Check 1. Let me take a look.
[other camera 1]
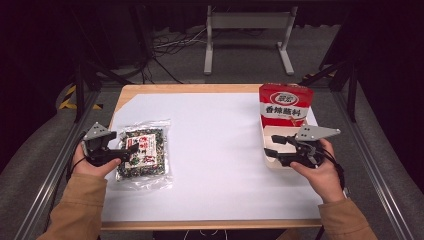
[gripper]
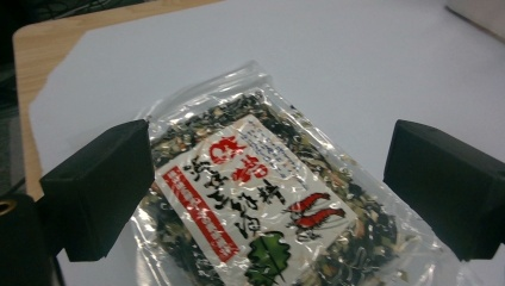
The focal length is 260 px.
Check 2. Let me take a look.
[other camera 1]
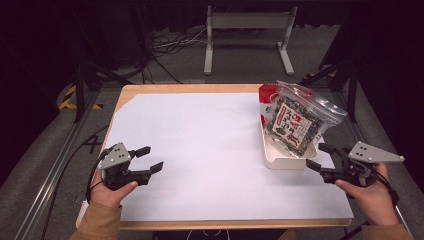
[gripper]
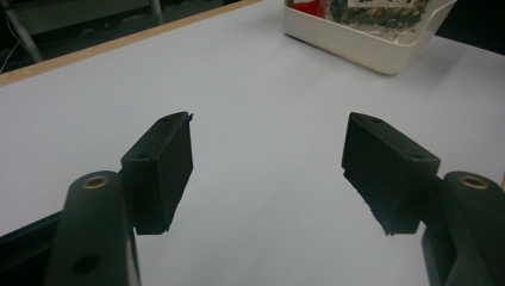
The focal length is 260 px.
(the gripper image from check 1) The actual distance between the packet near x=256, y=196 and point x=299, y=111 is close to 11.0 cm.
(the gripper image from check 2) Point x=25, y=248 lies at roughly 6.6 cm from the camera.
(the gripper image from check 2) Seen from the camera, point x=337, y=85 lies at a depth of 36.4 cm.
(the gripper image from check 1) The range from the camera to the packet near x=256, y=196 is 18.5 cm.
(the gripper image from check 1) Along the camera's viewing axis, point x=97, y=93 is 25.2 cm out.
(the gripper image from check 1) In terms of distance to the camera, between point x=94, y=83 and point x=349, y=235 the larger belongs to point x=94, y=83.
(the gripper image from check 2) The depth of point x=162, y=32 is 45.8 cm.
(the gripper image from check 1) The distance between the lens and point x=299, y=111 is 25.8 cm.
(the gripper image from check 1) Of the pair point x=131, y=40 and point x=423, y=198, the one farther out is point x=131, y=40.
